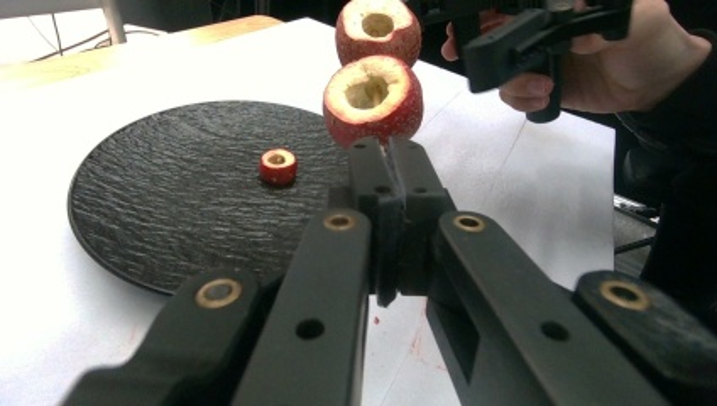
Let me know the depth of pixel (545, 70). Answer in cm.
The estimated depth of pixel (545, 70) from the camera is 25.0 cm.

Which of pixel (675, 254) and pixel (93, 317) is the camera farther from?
In this photo, of pixel (675, 254) and pixel (93, 317), the more distant one is pixel (675, 254).

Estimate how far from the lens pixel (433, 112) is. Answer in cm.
Relative to the camera, pixel (433, 112) sits at a depth of 43.3 cm.

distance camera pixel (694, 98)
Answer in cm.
From the look of it, pixel (694, 98) is 25.9 cm from the camera.

